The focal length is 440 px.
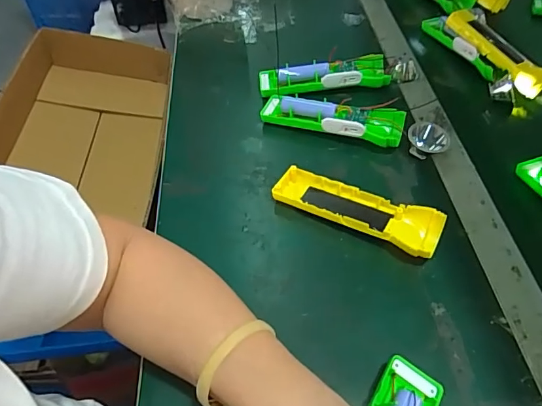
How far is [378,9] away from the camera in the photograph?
2.316 feet

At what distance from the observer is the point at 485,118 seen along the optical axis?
22.27 inches

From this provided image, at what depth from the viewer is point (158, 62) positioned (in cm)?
79.9

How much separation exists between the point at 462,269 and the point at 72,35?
715 millimetres

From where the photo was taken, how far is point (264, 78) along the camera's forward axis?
0.581 metres

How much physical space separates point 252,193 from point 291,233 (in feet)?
0.220

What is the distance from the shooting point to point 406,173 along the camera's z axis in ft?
1.536

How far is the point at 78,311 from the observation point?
0.921 ft

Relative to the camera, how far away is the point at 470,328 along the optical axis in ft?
1.161

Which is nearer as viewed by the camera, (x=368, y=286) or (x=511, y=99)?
(x=368, y=286)

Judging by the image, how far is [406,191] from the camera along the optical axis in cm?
45.4

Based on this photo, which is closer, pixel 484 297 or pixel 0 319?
pixel 0 319

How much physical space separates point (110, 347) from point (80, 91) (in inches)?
17.59

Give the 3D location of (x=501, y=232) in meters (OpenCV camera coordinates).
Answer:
(0.222, 0.028, 0.412)

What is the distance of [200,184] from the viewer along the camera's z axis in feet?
1.566

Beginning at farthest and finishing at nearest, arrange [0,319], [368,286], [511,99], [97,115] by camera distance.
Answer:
[97,115] → [511,99] → [368,286] → [0,319]

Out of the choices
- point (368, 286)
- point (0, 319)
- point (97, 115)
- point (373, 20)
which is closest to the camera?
point (0, 319)

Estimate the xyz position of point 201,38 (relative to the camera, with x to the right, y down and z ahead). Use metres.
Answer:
(-0.106, -0.252, 0.684)

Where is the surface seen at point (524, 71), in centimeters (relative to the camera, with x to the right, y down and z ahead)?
(32.0, -16.6, 54.2)

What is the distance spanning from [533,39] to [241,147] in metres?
0.555

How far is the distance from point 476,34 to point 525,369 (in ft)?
1.458

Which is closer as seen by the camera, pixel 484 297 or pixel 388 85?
pixel 484 297

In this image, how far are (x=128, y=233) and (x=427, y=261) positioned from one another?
256 mm
